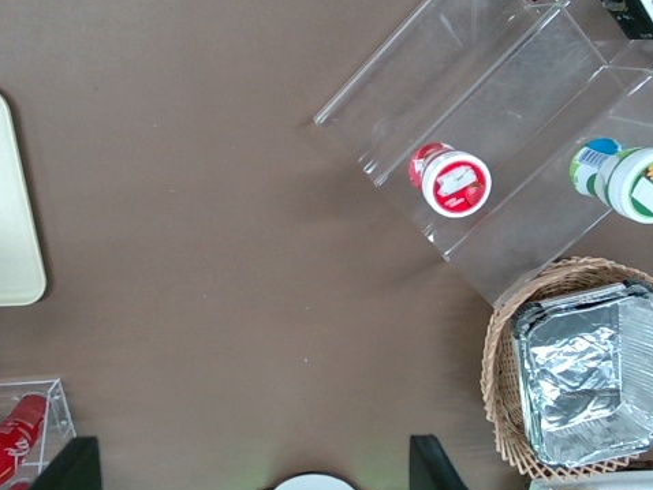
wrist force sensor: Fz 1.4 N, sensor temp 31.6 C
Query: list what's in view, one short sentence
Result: There's a clear plastic bin with small white-capped containers, a wicker basket holding a foil-wrapped pack, a red bottle in a clear holder, a pale flat object and dark gripper fingers on a brown surface.
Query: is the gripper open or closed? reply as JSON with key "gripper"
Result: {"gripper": "open"}
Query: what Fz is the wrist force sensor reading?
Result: 1.4 N
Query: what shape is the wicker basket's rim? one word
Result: round
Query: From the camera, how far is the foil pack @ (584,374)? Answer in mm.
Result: about 623mm
